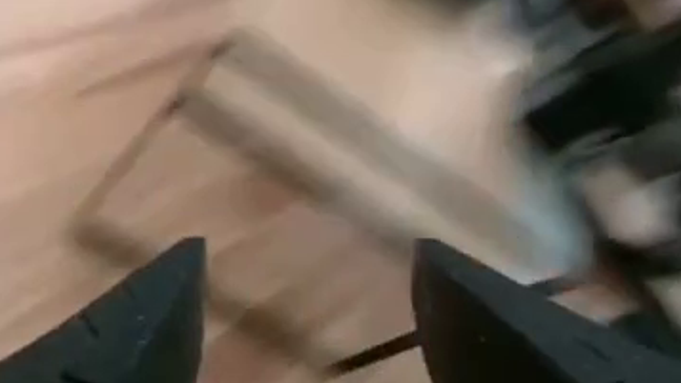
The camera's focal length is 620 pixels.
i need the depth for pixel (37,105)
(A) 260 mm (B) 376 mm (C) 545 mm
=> (B) 376 mm
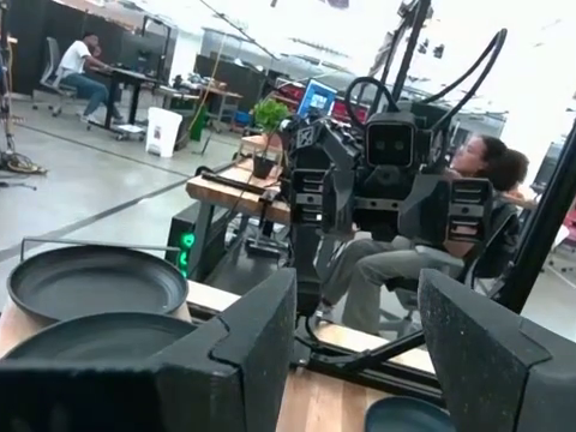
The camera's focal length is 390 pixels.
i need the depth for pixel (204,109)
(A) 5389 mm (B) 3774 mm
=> (A) 5389 mm
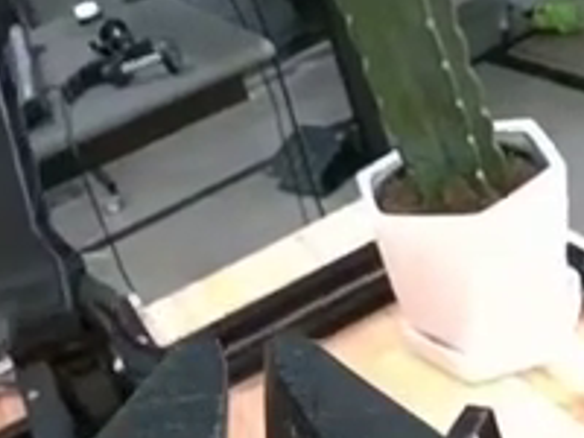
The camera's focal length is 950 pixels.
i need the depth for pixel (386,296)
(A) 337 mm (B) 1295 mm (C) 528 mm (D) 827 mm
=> (D) 827 mm
